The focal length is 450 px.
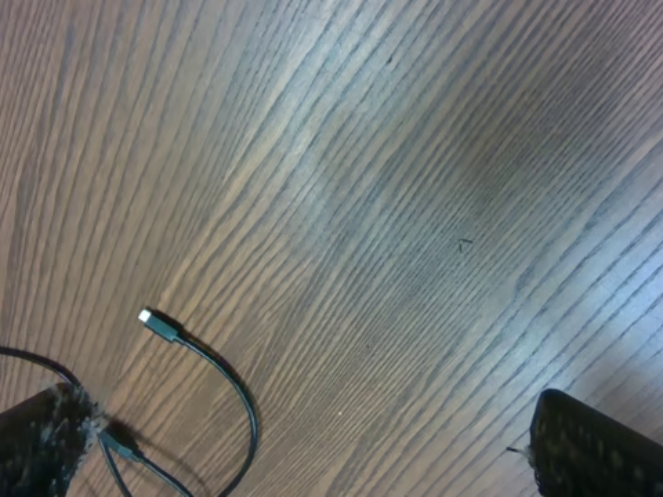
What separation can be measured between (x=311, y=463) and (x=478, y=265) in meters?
0.187

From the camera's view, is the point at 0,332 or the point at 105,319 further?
the point at 0,332

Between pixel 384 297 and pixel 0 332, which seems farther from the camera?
pixel 0 332

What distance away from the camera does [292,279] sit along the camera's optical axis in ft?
0.894

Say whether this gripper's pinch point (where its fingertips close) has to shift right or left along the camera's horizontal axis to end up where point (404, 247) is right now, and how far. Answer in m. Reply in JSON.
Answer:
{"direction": "right", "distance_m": 0.044}

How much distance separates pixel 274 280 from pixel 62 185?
15.0cm

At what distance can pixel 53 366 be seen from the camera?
336 millimetres

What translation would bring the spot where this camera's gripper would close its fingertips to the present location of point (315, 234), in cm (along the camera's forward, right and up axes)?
(16.5, -0.6, 4.3)

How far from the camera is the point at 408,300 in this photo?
0.263 meters

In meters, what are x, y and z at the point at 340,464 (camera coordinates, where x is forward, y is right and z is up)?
(0.315, 0.006, -0.152)

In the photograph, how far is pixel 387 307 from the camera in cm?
26.7

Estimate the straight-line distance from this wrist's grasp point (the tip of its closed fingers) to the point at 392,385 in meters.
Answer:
0.202

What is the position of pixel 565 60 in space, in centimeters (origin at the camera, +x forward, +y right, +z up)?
(20.9, 10.8, 8.7)

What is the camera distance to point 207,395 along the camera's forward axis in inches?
12.45

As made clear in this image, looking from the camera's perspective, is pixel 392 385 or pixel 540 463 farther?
pixel 392 385

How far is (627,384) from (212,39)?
0.297 m

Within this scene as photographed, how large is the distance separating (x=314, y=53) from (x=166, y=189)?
0.118 metres

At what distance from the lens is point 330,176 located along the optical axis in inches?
9.72

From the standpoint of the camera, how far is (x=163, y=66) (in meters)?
0.243

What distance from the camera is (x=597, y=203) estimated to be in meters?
0.227

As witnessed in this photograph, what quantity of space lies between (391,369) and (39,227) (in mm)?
252

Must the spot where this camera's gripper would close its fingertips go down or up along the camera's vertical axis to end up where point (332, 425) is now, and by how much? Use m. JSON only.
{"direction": "down", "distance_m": 0.086}

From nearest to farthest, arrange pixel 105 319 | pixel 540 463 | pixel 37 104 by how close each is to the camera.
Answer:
1. pixel 540 463
2. pixel 37 104
3. pixel 105 319

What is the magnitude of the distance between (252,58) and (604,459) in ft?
0.739

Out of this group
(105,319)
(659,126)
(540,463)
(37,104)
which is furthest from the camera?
(105,319)

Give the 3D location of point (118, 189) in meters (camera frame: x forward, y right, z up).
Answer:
(0.274, -0.133, 0.036)

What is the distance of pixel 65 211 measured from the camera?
0.939 feet
